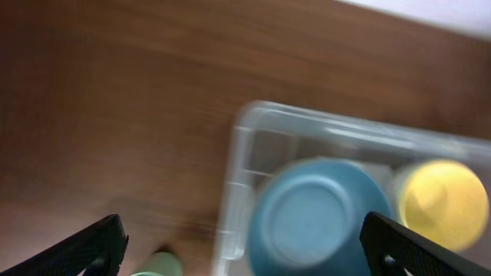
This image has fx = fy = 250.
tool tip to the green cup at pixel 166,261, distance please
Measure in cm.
31.1 centimeters
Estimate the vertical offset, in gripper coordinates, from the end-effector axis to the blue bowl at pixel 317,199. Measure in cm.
down 17.2 centimeters
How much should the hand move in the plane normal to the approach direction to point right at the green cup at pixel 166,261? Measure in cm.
left 11.3 centimeters; down 23.7 centimeters
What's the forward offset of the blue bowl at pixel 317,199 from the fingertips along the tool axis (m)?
0.221 meters
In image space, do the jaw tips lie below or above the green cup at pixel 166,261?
above
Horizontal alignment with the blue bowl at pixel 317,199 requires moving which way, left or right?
right
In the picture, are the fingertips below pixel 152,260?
no
